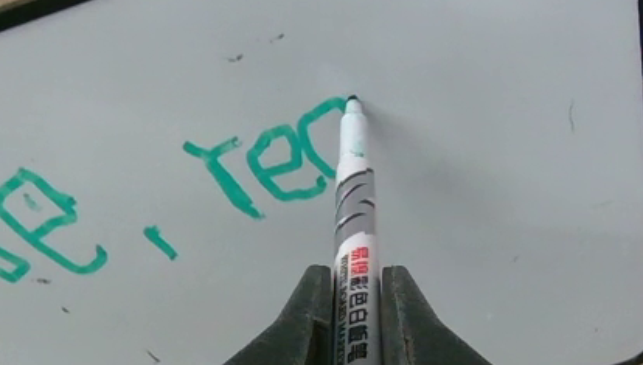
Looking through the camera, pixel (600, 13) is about 190 mm away.
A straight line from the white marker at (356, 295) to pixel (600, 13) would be 119 mm long.
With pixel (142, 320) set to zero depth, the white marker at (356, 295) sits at -106 mm.
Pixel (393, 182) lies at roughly 212 mm from the camera.
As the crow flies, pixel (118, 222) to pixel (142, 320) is 40 mm.
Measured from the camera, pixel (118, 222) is 214 mm away.
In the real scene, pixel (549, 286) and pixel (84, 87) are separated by 168 mm, point to point.
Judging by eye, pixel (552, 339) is 252 mm from the camera.
